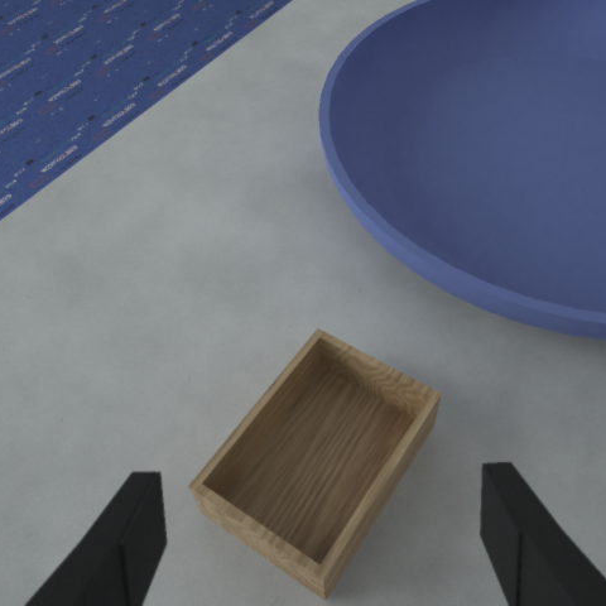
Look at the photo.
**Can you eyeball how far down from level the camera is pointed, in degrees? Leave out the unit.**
52

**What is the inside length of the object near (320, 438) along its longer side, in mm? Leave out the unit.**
64

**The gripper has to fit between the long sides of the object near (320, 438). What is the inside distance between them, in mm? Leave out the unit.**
44

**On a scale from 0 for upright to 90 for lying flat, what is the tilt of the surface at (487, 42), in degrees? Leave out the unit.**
64

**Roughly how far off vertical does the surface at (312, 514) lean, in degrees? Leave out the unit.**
90

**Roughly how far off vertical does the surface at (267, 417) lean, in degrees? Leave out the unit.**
0

